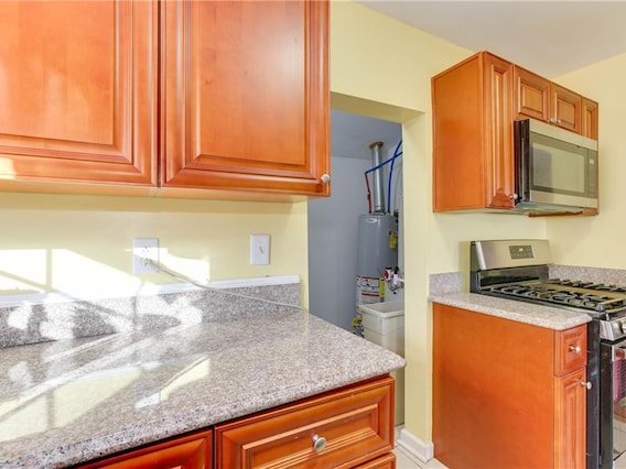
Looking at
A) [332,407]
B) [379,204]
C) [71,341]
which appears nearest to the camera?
[332,407]

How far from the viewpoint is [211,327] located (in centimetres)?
119

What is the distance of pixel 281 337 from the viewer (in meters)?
1.07

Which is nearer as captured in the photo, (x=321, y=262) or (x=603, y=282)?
(x=603, y=282)

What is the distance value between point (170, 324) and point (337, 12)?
1.53m

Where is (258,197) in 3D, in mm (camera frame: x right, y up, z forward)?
(-196, 134, 1214)

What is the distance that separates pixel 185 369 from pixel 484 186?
143 centimetres

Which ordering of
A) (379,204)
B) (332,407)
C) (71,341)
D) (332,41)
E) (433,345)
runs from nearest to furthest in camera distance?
(332,407) < (71,341) < (332,41) < (433,345) < (379,204)

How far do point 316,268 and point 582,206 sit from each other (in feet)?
7.84

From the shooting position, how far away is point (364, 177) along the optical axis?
3.90 m

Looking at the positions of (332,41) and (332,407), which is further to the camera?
(332,41)

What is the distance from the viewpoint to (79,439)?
559 millimetres

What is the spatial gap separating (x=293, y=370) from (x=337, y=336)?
0.94 ft

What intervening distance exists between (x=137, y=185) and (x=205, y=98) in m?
0.31

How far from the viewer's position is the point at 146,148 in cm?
89

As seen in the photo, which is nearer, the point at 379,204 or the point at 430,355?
the point at 430,355

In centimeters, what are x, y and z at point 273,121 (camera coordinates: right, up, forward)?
(-12, 35, 105)

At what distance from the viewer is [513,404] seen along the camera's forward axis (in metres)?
1.43

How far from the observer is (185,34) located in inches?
36.5

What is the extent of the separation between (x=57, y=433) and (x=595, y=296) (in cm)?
203

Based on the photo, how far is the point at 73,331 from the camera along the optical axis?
1.07m

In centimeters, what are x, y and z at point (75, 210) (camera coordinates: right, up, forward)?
(-77, 8, 110)

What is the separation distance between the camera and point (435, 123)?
1.81 meters
